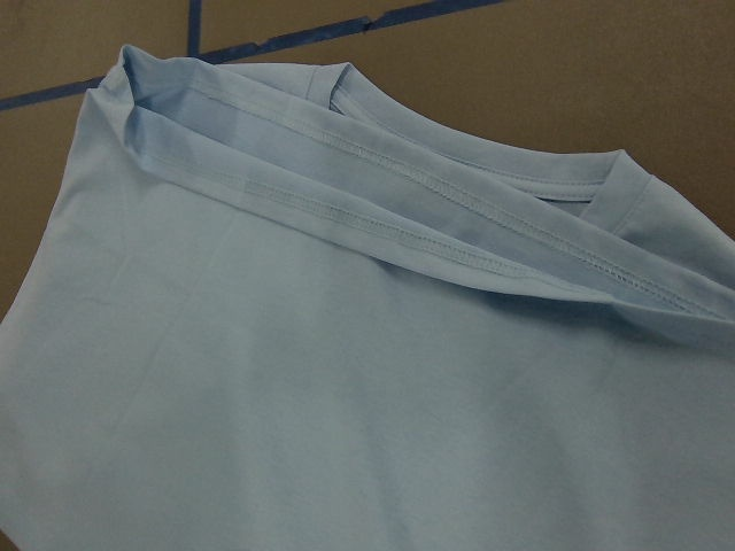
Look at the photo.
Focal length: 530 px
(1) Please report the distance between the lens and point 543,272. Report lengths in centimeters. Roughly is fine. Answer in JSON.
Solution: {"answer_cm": 26}
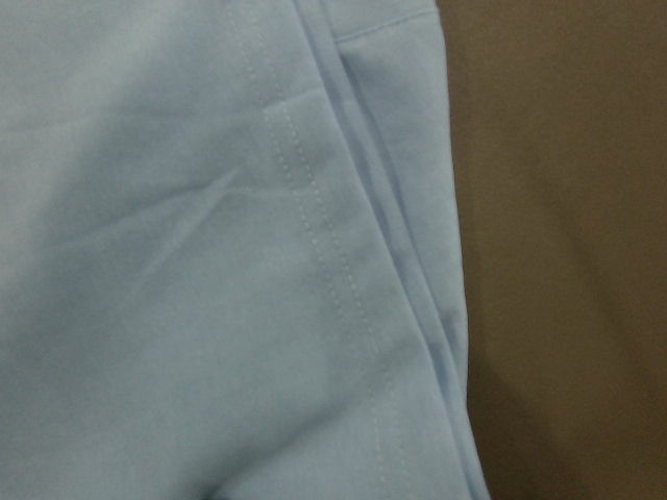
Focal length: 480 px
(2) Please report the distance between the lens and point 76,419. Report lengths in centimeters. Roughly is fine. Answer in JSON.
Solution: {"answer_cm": 13}
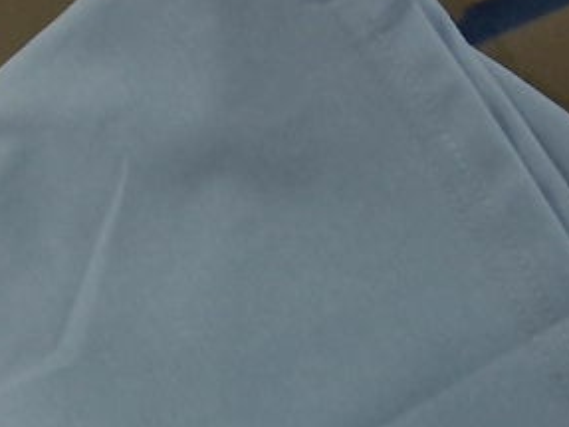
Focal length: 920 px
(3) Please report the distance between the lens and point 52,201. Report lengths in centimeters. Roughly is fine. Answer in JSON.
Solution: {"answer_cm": 26}
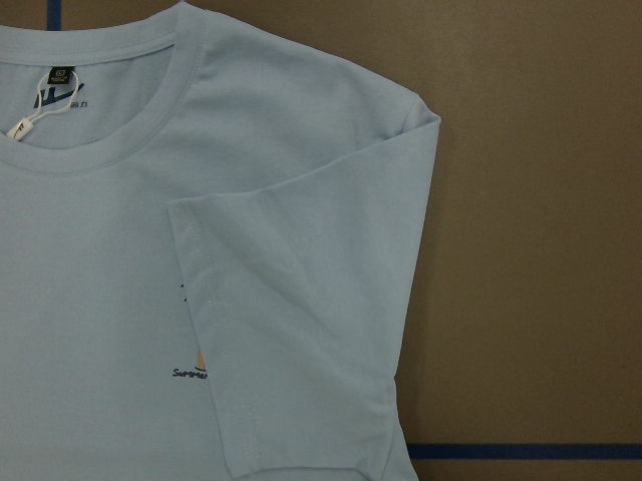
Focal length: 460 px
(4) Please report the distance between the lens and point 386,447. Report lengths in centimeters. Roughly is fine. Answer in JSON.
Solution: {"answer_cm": 28}
